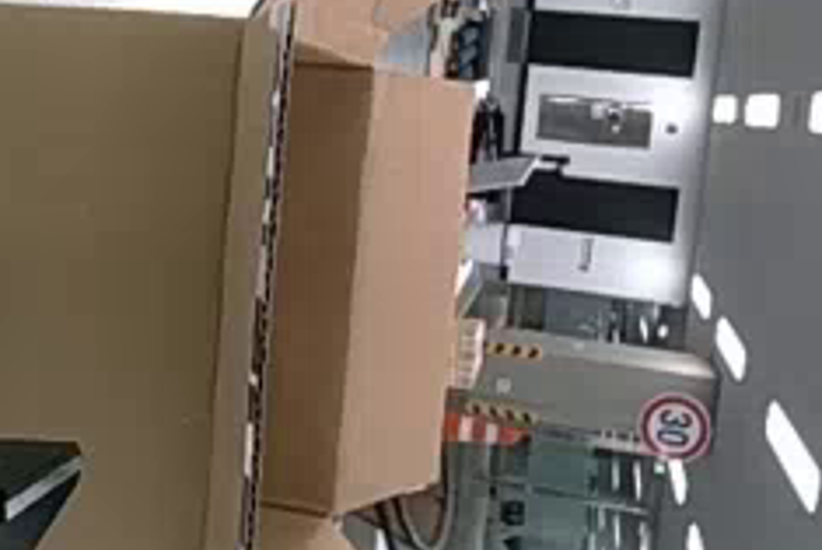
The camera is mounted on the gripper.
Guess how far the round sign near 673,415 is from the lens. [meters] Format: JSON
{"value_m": 4.880}
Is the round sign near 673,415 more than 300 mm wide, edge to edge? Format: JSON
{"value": true}
